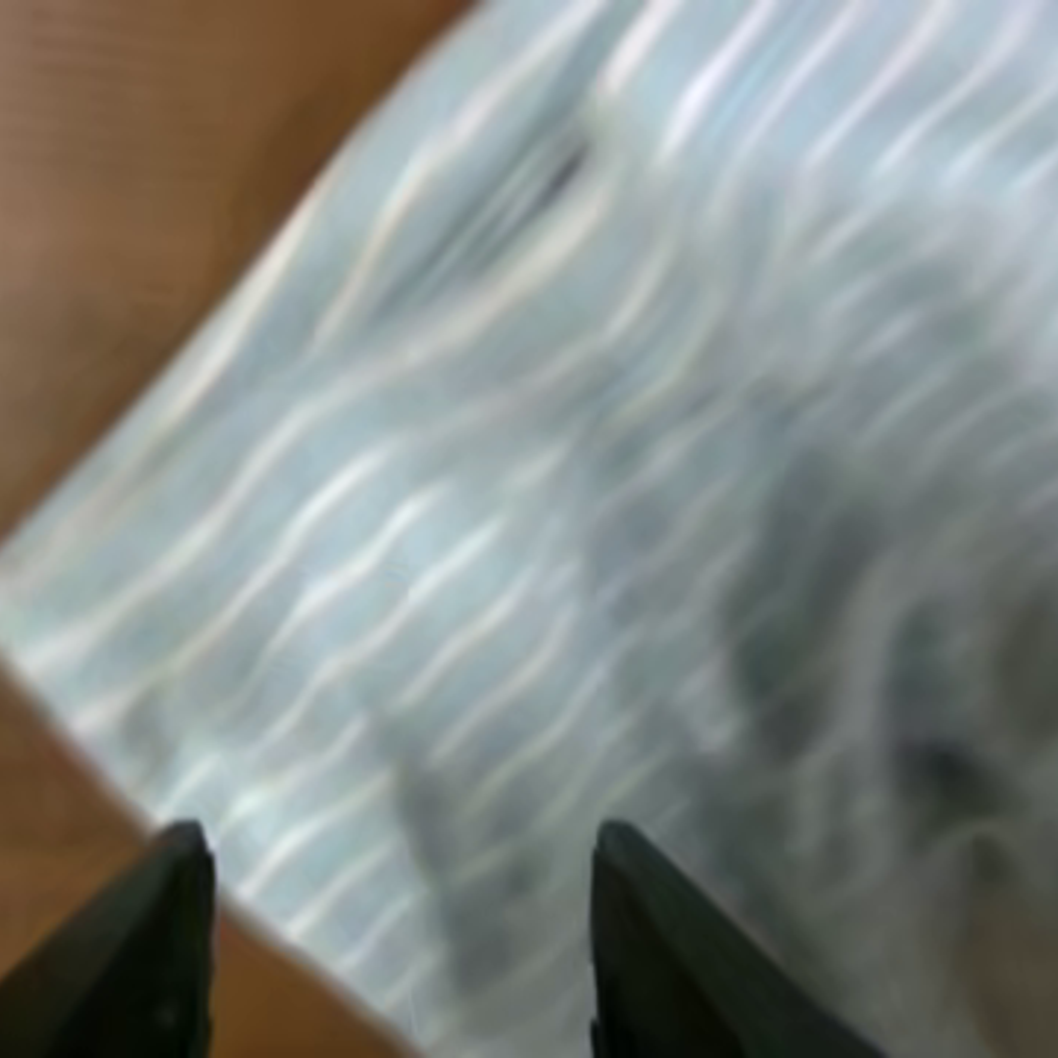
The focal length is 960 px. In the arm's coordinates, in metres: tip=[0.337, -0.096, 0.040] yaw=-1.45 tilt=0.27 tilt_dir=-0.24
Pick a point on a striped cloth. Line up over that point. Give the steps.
Striped cloth: at (718, 486)
Where the gripper would land: (372, 684)
Offset right in the picture ~ 0.052 m
Offset up in the picture ~ 0.030 m
Picture right, in the arm's axes = (cos(yaw), sin(yaw)) = (cos(-1.45), sin(-1.45)) = (0.121, -0.993)
Picture up, in the arm's axes = (-sin(yaw), cos(yaw)) = (0.993, 0.121)
Move = offset right * picture right + offset up * picture up = 0.052 * (0.121, -0.993) + 0.030 * (0.993, 0.121) = (0.036, -0.048) m
Goal = tip + move = (0.337, -0.096) + (0.036, -0.048) = (0.373, -0.144) m
Distance to move = sqrt(0.036**2 + (-0.048)**2) = 0.060 m
Lined up before the move (within 0.02 m)? 0.060 >= 0.02, so no
